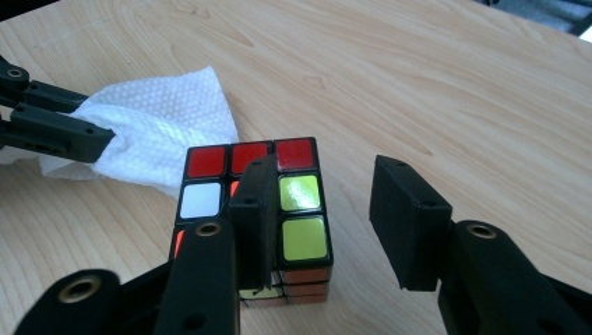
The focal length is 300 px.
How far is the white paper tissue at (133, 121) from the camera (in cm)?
16.2
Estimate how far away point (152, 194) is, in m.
0.184
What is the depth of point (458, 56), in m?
0.246
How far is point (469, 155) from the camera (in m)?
0.189
